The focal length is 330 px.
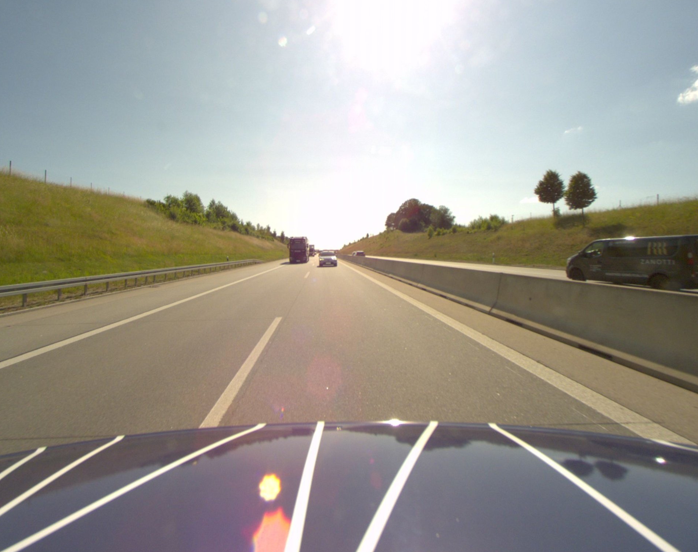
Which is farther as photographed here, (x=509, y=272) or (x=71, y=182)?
(x=71, y=182)

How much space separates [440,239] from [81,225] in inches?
2577

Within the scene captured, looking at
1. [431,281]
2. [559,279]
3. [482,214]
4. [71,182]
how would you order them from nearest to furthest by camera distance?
1. [431,281]
2. [559,279]
3. [71,182]
4. [482,214]

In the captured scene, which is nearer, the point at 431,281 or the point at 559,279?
the point at 431,281

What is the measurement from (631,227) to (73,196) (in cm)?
4703

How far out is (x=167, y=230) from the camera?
33106 millimetres

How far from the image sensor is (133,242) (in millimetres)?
24333

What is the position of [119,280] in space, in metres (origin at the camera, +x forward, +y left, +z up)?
(14.07, 10.26, -0.20)

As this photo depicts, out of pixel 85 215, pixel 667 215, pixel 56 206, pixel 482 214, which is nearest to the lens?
pixel 56 206

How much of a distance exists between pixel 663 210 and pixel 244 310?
116 feet

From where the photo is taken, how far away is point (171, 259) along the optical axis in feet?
83.6

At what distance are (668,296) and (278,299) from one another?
42.4ft

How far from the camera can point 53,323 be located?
321 inches

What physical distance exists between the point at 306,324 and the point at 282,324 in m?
0.53

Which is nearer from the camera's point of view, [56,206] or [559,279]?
[559,279]

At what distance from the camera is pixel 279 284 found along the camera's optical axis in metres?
17.1

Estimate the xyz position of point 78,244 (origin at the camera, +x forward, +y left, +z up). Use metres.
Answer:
(16.94, 14.84, 1.70)

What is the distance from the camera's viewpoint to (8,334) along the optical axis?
276 inches

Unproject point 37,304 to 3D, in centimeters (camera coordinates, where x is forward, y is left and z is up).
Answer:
(1039, 1045, -96)

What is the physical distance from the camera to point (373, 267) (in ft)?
88.1

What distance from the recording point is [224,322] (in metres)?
8.02

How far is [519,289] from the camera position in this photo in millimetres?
7393

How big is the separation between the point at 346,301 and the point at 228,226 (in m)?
64.1
